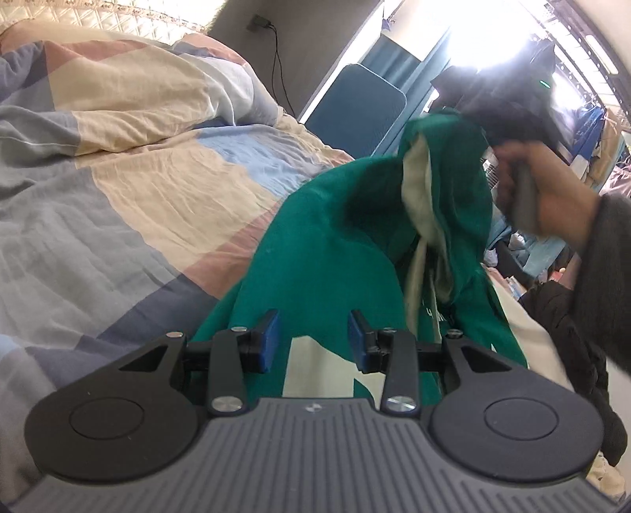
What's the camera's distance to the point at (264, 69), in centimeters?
It's roughly 134 centimeters from the lens.

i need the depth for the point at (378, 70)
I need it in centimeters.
I'd estimate 203 centimeters.

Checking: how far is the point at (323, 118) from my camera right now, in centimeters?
Depth: 143 centimeters.

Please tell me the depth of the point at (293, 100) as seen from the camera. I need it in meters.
It's about 1.42 meters away.

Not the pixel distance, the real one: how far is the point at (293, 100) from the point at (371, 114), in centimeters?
~41 centimeters

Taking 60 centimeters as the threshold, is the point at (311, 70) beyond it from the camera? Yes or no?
Yes

